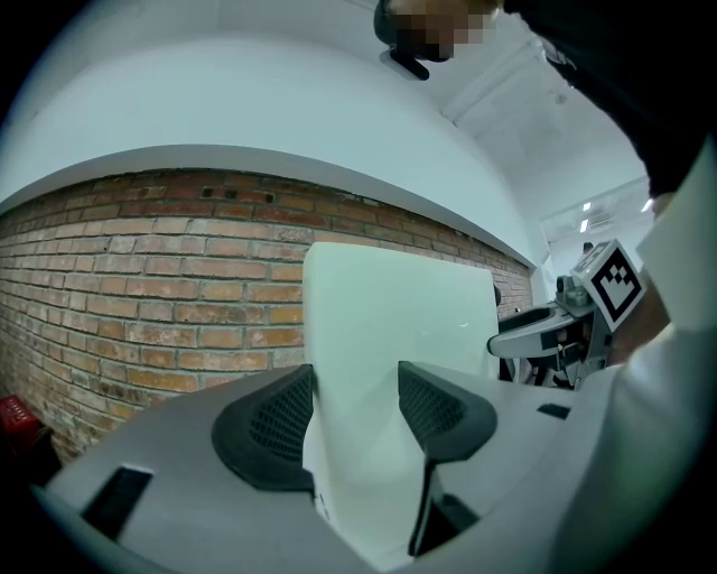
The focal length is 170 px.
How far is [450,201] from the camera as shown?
0.673 metres

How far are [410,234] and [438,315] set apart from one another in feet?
2.133

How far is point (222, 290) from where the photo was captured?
36.8 centimetres

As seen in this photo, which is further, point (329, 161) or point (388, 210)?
point (388, 210)

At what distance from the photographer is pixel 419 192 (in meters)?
0.569

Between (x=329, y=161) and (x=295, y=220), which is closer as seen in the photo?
(x=329, y=161)

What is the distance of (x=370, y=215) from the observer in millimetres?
620

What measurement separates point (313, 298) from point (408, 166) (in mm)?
713

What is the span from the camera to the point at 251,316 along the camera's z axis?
39.0 centimetres

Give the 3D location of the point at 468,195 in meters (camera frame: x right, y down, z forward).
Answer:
(0.651, -0.511, 0.808)

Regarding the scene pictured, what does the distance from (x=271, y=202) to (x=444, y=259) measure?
0.779 m

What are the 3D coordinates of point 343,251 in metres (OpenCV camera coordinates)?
(-0.008, -0.020, 0.106)

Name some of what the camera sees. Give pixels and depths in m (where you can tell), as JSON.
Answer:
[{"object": "brick wall", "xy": [134, 302]}, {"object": "slab", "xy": [385, 326], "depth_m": 0.106}]

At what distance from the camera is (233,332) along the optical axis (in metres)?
0.362

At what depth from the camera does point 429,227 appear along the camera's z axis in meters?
0.778

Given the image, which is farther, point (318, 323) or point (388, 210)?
point (388, 210)

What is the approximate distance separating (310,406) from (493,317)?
18.7 centimetres

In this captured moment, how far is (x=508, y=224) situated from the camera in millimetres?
1152
